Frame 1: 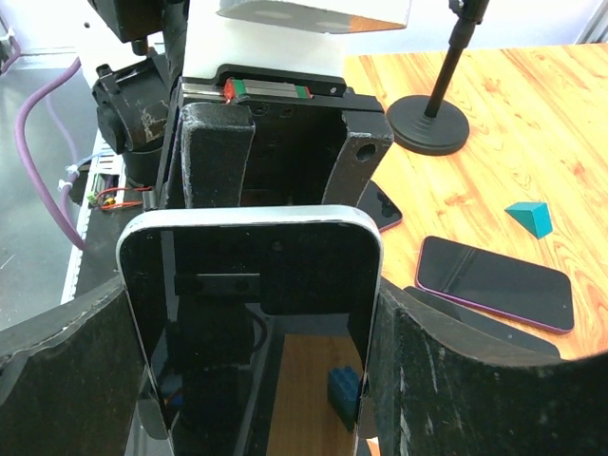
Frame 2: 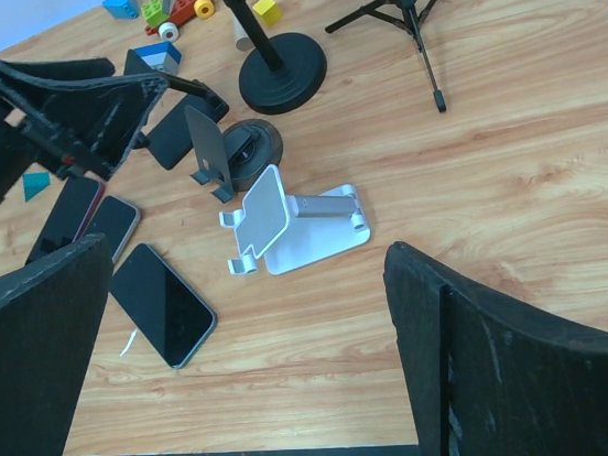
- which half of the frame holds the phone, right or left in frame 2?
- Left.
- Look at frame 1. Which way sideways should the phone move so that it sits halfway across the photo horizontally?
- Left.
